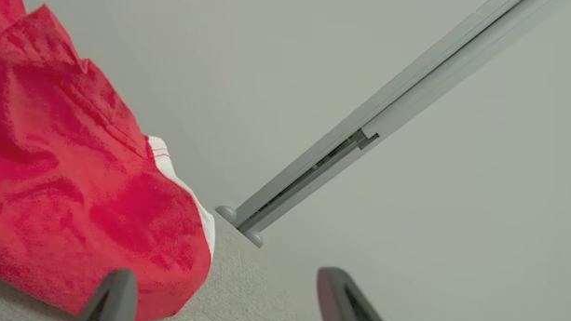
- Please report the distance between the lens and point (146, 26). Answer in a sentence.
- Looking through the camera, point (146, 26) is about 67.3cm away.
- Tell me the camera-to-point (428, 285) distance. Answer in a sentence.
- Along the camera's viewing axis, point (428, 285) is 89.4cm out.
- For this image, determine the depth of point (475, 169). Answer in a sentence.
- Looking through the camera, point (475, 169) is about 79.7cm away.
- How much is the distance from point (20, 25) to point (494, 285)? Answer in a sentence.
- The Euclidean distance from point (20, 25) to point (494, 285) measures 92.9cm.
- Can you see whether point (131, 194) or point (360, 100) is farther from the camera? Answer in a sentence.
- Between point (360, 100) and point (131, 194), the one that lies farther from the camera is point (360, 100).
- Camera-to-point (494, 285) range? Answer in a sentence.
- Point (494, 285) lies at roughly 90.1cm from the camera.
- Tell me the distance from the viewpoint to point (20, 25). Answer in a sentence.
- In camera coordinates, point (20, 25) has a depth of 17.9cm.
